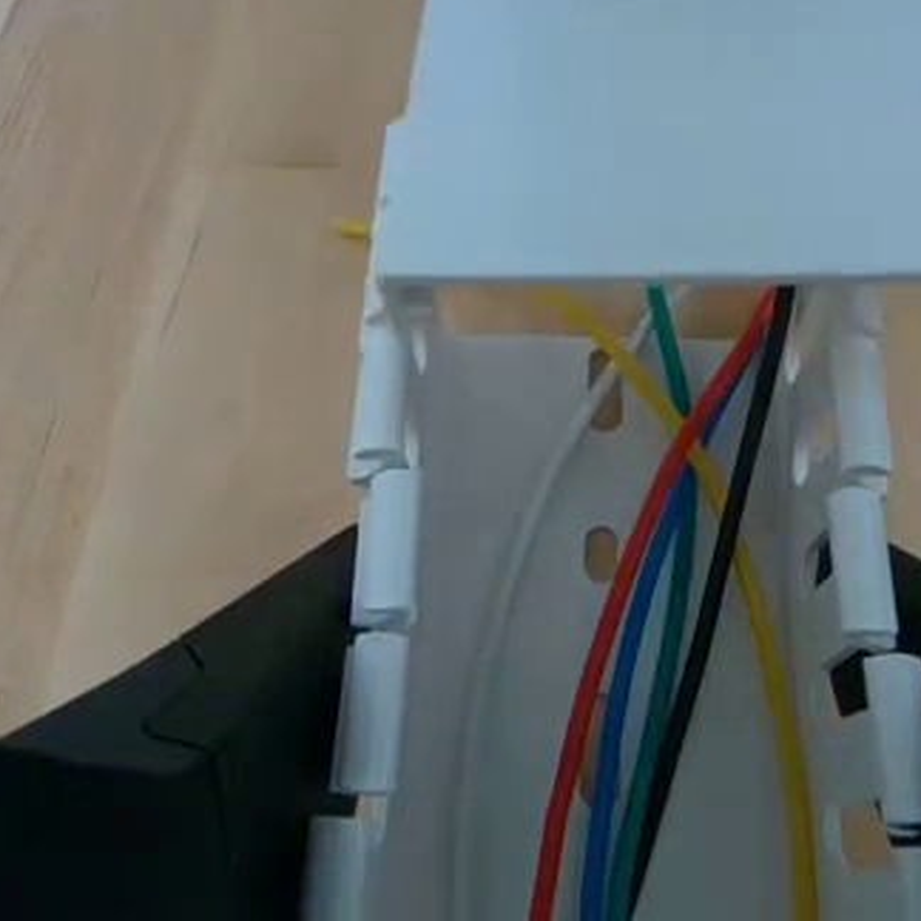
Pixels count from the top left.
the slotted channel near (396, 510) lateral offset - left by 0.9 in
